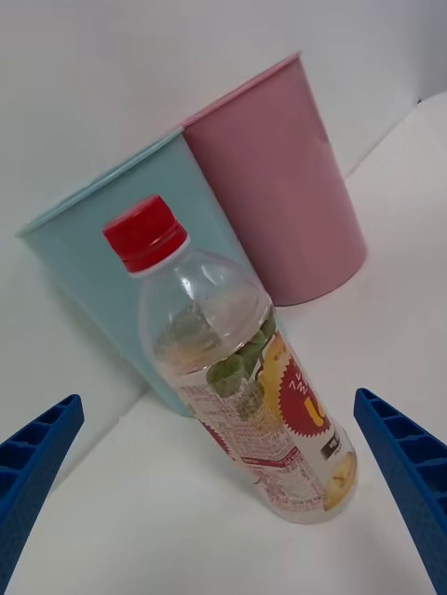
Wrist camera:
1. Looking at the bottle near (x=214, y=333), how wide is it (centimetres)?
about 5.9 cm
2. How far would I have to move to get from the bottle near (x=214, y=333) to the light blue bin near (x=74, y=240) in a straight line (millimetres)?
about 140 mm
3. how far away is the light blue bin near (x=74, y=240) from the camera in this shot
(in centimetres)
about 24.5 cm
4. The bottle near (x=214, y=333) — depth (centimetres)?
about 15.9 cm
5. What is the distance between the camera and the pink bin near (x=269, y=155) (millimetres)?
about 326 mm
